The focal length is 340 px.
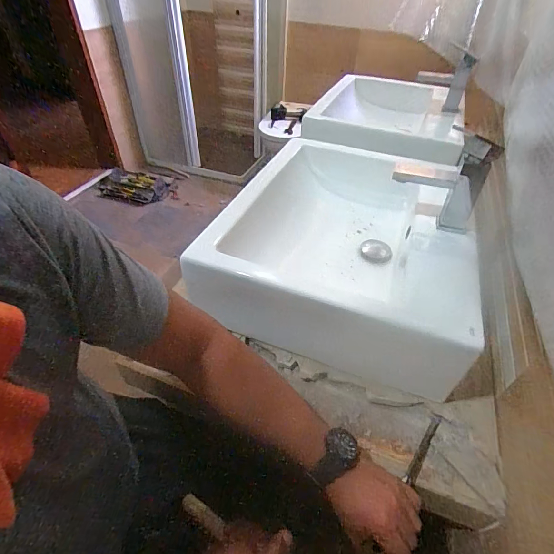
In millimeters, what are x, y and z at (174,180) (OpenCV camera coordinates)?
(-777, -730, 2574)

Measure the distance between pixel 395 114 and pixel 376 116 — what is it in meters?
0.08

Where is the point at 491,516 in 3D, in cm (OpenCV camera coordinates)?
(28.8, 32.1, 45.6)

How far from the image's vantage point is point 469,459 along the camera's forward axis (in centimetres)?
48.5

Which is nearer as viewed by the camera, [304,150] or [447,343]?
[447,343]

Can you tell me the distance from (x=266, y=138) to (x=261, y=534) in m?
2.42

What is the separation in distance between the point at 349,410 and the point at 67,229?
469mm

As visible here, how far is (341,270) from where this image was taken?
0.71 m

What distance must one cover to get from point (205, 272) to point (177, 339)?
0.21 m

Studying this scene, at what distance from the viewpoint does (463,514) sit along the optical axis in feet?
1.56

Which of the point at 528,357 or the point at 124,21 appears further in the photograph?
the point at 124,21

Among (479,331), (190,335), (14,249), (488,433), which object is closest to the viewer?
(14,249)

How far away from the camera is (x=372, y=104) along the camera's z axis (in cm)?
144.1

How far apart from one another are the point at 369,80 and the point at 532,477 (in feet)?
4.63

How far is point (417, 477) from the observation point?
1.591ft

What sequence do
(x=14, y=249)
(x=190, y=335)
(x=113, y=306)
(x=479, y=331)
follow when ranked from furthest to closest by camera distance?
(x=479, y=331), (x=190, y=335), (x=113, y=306), (x=14, y=249)

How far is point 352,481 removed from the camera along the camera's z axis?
0.41m

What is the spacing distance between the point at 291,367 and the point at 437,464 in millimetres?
257

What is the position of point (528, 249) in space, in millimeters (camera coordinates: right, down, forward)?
(363, -39, 490)

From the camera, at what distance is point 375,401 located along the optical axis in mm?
553

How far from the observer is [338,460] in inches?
16.93

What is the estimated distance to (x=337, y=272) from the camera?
709 millimetres

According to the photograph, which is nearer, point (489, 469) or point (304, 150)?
point (489, 469)
